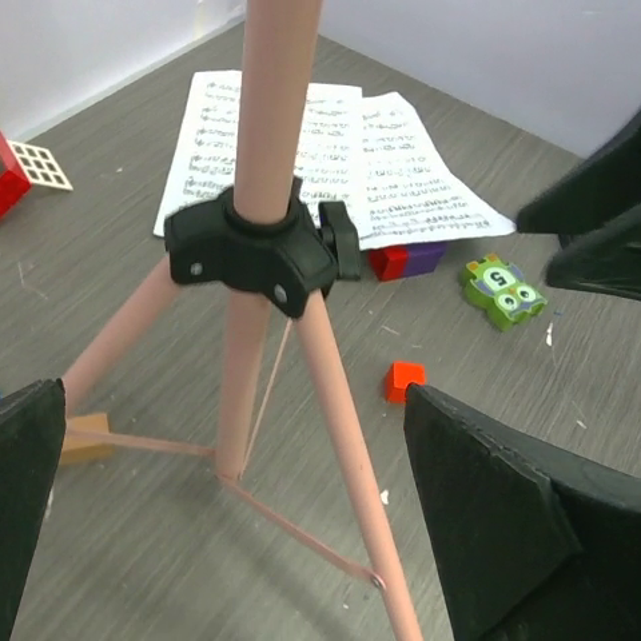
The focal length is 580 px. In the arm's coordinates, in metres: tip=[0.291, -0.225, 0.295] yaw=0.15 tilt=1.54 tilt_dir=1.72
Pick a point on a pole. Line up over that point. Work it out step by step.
Pole: pixel (265, 107)
Where the gripper would land: (218, 622)
Gap right in the picture ≈ 0.007 m
Gap up in the picture ≈ 0.074 m
Picture right, in the arm's axes = (cos(yaw), sin(yaw)) = (cos(0.15), sin(0.15)) = (0.989, 0.149)
Picture up, in the arm's axes = (-sin(yaw), cos(yaw)) = (-0.149, 0.989)
Move = gap right × picture right + gap up × picture up = 0.007 × (0.989, 0.149) + 0.074 × (-0.149, 0.989) = (-0.004, 0.074) m
Goal = tip + move = (0.291, -0.225) + (-0.004, 0.074) = (0.287, -0.151) m
Distance to move = √((-0.004)² + 0.074²) = 0.074 m
Lined up already (within 0.02 m)? 0.074 ≥ 0.02, so no
